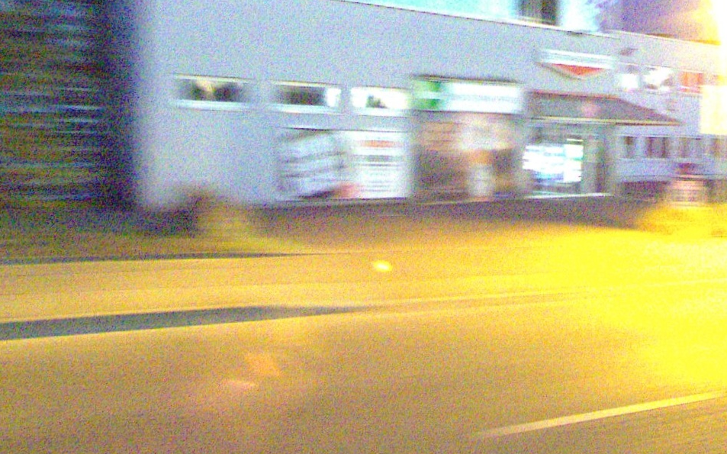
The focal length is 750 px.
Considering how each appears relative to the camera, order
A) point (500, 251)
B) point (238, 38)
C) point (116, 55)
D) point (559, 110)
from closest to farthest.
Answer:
point (500, 251)
point (238, 38)
point (116, 55)
point (559, 110)

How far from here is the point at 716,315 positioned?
7.56 meters

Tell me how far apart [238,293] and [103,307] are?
127 centimetres

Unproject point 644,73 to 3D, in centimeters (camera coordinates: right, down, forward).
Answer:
(1288, -680, 3277)

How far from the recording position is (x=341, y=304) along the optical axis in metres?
7.85

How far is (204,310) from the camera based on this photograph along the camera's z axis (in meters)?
7.40

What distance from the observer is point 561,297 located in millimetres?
8452

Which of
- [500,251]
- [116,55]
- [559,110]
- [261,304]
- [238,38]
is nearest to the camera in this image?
[261,304]

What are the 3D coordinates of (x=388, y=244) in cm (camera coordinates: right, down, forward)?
(42, 26, 1187)

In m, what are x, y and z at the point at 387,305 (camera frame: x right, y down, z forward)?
(0.27, 0.78, 7.95)

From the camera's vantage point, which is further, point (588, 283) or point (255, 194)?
point (255, 194)

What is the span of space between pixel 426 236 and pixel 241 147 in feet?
23.2

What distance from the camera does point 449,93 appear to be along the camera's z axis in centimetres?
2123

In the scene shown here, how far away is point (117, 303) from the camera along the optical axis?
25.0ft

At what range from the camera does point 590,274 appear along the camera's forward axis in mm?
9695

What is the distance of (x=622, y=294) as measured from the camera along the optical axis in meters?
8.71

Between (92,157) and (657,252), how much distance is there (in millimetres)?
13501

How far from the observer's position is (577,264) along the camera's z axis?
404 inches

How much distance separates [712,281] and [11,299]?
26.0 ft

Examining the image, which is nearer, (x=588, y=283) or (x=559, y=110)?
(x=588, y=283)

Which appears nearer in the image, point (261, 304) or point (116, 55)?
point (261, 304)

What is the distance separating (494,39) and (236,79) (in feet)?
25.5

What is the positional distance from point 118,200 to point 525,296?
14.5 m
